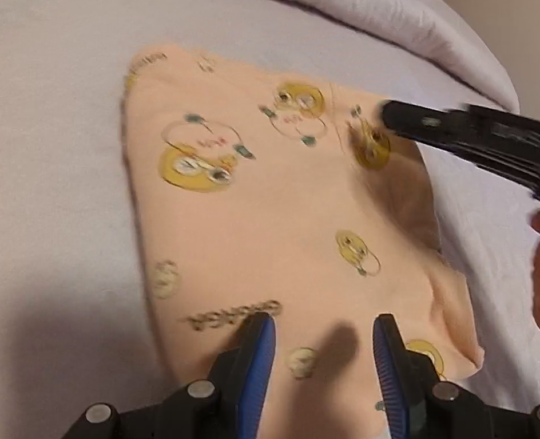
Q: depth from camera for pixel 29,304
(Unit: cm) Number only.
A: 11.5
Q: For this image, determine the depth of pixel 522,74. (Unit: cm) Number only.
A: 91.0
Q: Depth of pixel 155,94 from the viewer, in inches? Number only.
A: 6.8
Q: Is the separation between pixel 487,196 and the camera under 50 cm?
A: Yes
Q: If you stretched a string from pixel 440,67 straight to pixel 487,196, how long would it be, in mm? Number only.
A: 328
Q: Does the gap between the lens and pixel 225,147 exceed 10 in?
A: No
